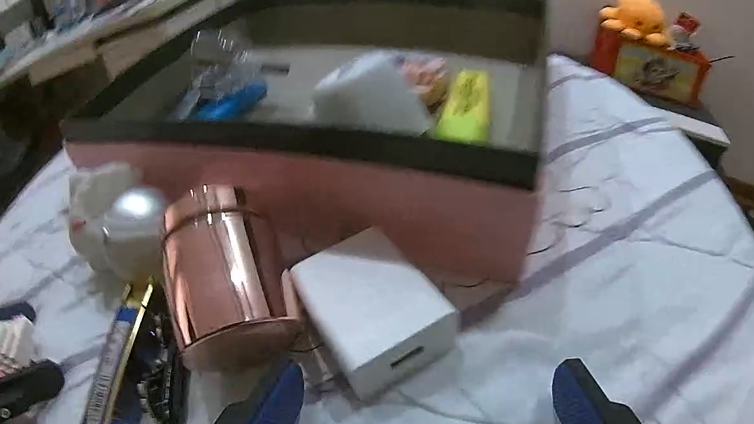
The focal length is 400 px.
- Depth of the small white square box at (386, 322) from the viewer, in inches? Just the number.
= 4.6
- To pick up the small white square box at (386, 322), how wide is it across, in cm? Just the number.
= 3.7
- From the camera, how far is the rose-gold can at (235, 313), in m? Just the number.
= 0.104
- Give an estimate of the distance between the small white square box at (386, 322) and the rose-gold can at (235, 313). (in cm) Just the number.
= 4.5
